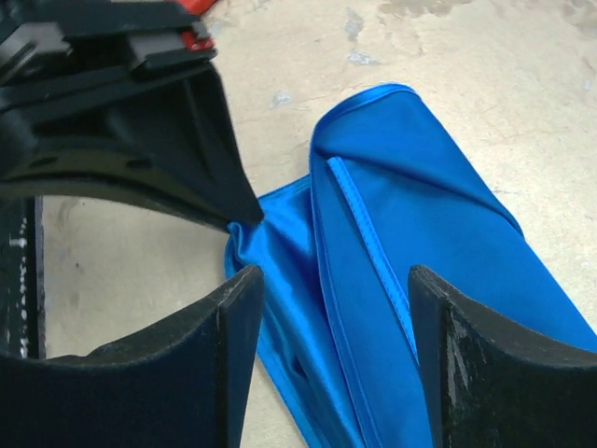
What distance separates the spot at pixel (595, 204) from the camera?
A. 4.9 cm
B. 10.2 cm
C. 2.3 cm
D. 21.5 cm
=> D
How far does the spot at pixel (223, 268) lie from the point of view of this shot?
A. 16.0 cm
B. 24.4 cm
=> B
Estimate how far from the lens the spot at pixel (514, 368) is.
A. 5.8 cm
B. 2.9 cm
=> A
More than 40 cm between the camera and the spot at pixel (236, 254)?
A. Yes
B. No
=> B
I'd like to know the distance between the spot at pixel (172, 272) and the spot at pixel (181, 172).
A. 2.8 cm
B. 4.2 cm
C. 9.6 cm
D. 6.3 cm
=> C
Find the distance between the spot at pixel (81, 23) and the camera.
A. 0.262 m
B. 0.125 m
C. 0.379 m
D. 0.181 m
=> B
